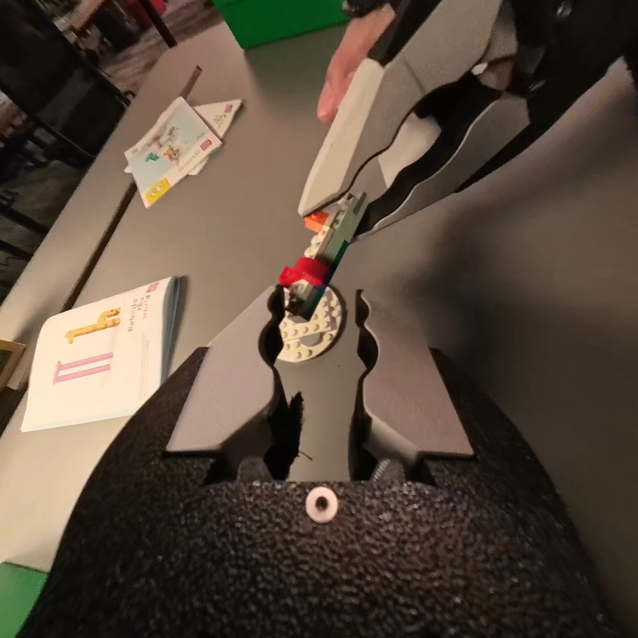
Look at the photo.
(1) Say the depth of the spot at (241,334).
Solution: It's 10.0 centimetres away.
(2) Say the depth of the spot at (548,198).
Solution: It's 16.9 centimetres away.
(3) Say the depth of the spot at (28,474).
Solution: It's 23.7 centimetres away.
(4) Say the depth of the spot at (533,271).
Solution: It's 15.6 centimetres away.
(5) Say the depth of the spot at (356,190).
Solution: It's 22.7 centimetres away.
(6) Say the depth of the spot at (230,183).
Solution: It's 30.0 centimetres away.
